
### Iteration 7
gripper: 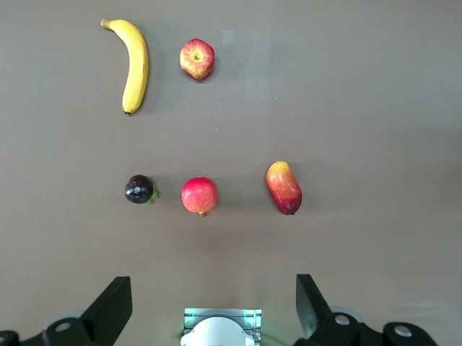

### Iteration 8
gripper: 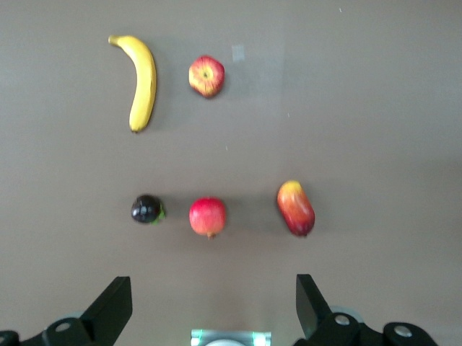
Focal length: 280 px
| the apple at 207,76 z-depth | 528 mm |
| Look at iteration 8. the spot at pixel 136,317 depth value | 693 mm |
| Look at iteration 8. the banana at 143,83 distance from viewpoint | 544 mm |
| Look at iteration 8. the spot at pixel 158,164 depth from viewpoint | 609 mm |
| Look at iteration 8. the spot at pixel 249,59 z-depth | 561 mm |
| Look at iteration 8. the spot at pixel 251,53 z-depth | 558 mm |
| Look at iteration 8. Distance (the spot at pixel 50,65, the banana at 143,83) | 205 mm |
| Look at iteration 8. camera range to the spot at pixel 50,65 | 567 mm |
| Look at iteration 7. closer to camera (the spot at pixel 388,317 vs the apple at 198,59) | the apple at 198,59 |
